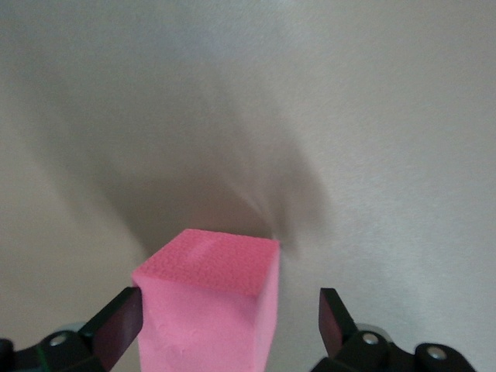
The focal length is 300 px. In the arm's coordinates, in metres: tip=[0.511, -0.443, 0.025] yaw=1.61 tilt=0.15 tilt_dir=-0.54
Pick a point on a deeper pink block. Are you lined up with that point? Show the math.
Deeper pink block: pixel (209, 302)
Where the gripper would land: (231, 302)
Gap right in the image ≈ -0.006 m
Gap up in the image ≈ 0.017 m
Image right, in the arm's axes = (cos(yaw), sin(yaw)) = (cos(1.61), sin(1.61)) = (-0.039, 0.999)
Image up, in the arm's axes = (-sin(yaw), cos(yaw)) = (-0.999, -0.039)
Move = gap right × image right + gap up × image up = -0.006 × (-0.039, 0.999) + 0.017 × (-0.999, -0.039) = (-0.017, -0.007) m
Target = tip + move = (0.511, -0.443) + (-0.017, -0.007) = (0.494, -0.450) m
Distance to move = √((-0.017)² + (-0.007)²) = 0.018 m
Lined up (within 0.02 m)? 0.018 < 0.02, so yes
